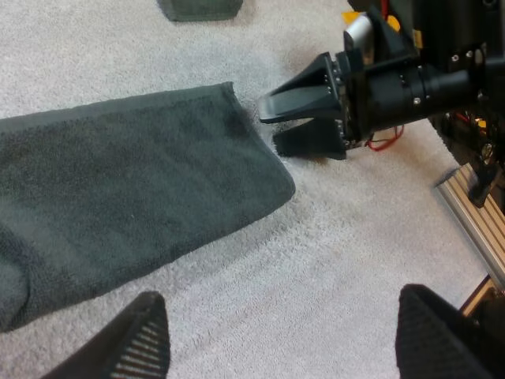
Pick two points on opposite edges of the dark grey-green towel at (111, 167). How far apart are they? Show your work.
Real size ≈ 14.1 cm
Edge pixels: (87, 106), (152, 270)
Size in the image = √((152 - 87)² + (270 - 106)²) = 176 px
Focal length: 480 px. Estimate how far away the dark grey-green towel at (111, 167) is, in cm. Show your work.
Depth = focal length × real size / size in the image = 480 × 14.1 / 176 = 38.5 cm
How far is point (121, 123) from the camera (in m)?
0.394
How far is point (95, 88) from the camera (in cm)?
39.5
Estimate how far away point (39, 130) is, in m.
0.354
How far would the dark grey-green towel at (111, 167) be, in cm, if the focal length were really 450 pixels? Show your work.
Depth = focal length × real size / size in the image = 450 × 14.1 / 176 = 36.1 cm
